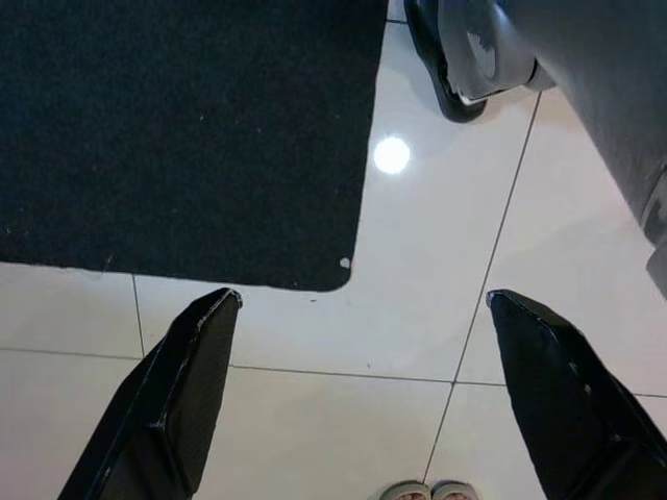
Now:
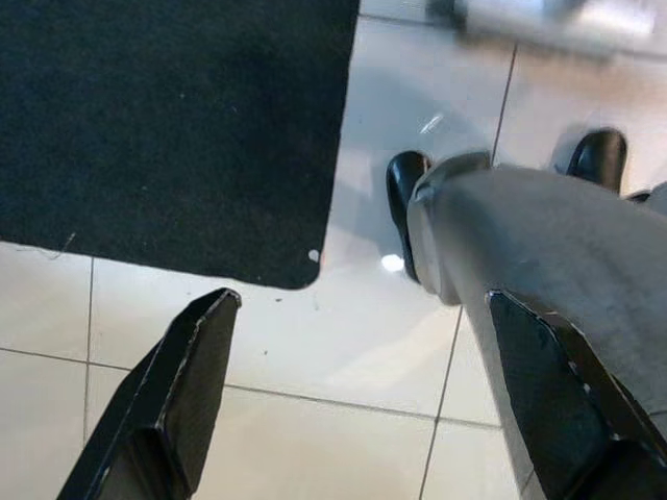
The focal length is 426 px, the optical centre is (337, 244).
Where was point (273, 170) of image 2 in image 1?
[302, 187]
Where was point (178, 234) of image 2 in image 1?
[213, 251]
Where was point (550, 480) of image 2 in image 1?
on the gripper
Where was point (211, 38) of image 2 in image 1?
[226, 54]
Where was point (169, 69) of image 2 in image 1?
[185, 90]
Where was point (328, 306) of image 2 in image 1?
[358, 303]
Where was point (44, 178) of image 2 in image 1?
[72, 207]
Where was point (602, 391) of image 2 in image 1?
on the gripper
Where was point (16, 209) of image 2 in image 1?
[50, 237]
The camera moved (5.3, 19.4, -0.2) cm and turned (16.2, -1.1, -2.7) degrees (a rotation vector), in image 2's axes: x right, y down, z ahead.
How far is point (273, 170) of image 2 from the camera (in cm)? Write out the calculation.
Same point in image 1: (302, 187)
Lens distortion: small
With the camera's turn undone = (302, 187) rotated by (-16.2, 1.1, 2.7) degrees = (310, 307)
Disparity in y = 307 - 170 = 137 px
Pixels from centre = 307 - 244 = 63 px
Depth = (focal length * move down - pixels from centre * move ahead) / disparity = (426 * 19.4 - 63 * (-0.2)) / 137 = (8264.4 - (-12.6)) / 137 = 8277 / 137 = 60.4 cm
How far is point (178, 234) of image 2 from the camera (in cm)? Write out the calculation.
Same point in image 1: (213, 251)
Lens distortion: small
With the camera's turn undone = (213, 251) rotated by (-16.2, 1.1, 2.7) degrees = (213, 369)
Disparity in y = 369 - 234 = 135 px
Pixels from centre = 369 - 244 = 125 px
Depth = (focal length * move down - pixels from centre * move ahead) / disparity = (426 * 19.4 - 125 * (-0.2)) / 135 = (8264.4 - (-25)) / 135 = 8289.4 / 135 = 61.4 cm
